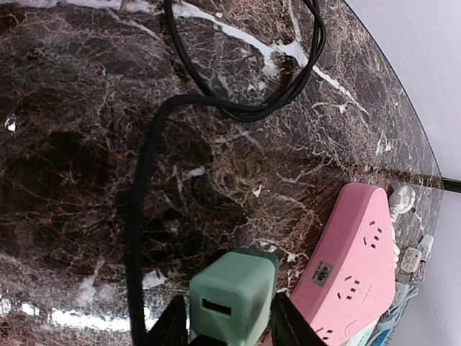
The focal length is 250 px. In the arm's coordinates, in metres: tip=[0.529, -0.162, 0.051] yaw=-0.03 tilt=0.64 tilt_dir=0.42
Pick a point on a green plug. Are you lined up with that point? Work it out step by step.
Green plug: at (234, 292)
Where the gripper would land if lowered straight down: (230, 304)
Gap right in the image ≈ -0.002 m
Gap up in the image ≈ 0.011 m
Image right, in the arm's axes = (cos(yaw), sin(yaw)) = (cos(-0.03), sin(-0.03)) = (1.000, -0.030)
Image up, in the arm's axes = (-sin(yaw), cos(yaw)) = (0.030, 1.000)
Move = gap right * image right + gap up * image up = -0.002 * (1.000, -0.030) + 0.011 * (0.030, 1.000) = (-0.002, 0.011) m
New position = tip + move = (0.529, -0.162) + (-0.002, 0.011) = (0.527, -0.151) m
Length of the move = sqrt((-0.002)^2 + 0.011^2) = 0.011 m
Lined up (within 0.02 m)? 0.011 < 0.02, so yes
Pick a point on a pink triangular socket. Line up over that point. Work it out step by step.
Pink triangular socket: at (353, 267)
Where the gripper would land if lowered straight down: (230, 304)
Gap right in the image ≈ 0.101 m
Gap up in the image ≈ -0.020 m (as if seen from straight overhead; perspective puts the point's pixel above the landing spot)
Image right, in the arm's axes = (cos(yaw), sin(yaw)) = (cos(-0.03), sin(-0.03)) = (1.000, -0.030)
Image up, in the arm's axes = (-sin(yaw), cos(yaw)) = (0.030, 1.000)
Move = gap right * image right + gap up * image up = 0.101 * (1.000, -0.030) + (-0.020) * (0.030, 1.000) = (0.100, -0.023) m
New position = tip + move = (0.529, -0.162) + (0.100, -0.023) = (0.629, -0.185) m
Length of the move = sqrt(0.100^2 + (-0.023)^2) = 0.103 m
Already lined up (within 0.02 m)? 0.103 >= 0.02, so no
